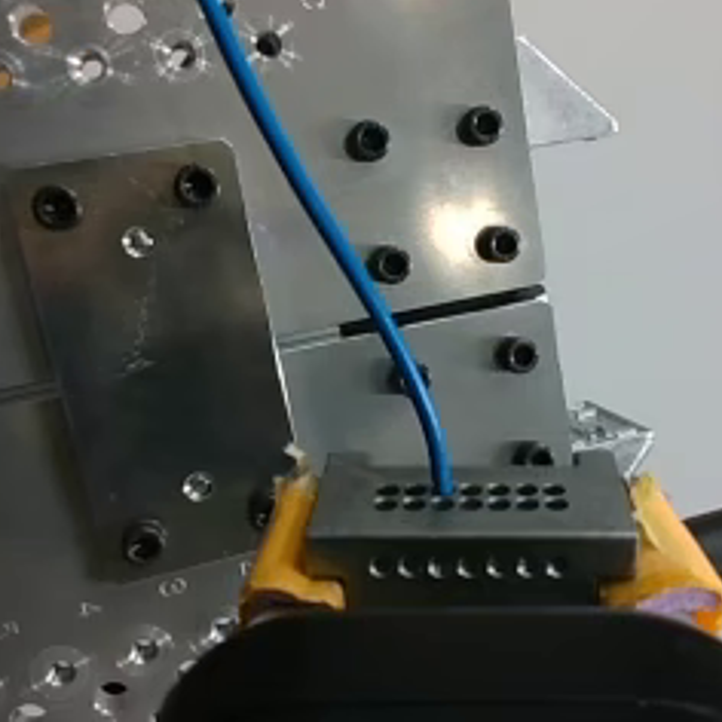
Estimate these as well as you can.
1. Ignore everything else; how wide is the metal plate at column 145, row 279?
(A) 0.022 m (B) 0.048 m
B
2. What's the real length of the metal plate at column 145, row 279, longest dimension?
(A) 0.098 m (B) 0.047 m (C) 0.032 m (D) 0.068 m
A
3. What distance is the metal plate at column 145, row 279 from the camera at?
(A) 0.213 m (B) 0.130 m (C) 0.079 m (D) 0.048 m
A
